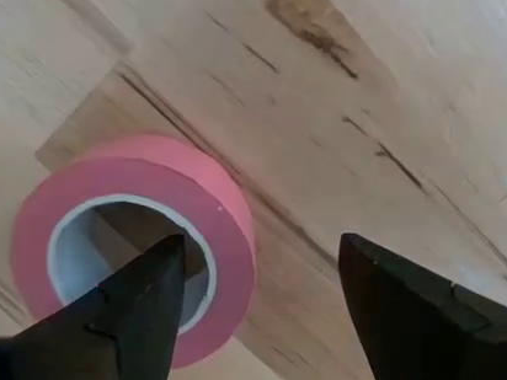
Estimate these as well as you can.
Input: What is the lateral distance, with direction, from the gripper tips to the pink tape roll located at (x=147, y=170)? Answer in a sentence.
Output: The left-right offset of the pink tape roll located at (x=147, y=170) with respect to the end effector is 3.0 centimeters left.
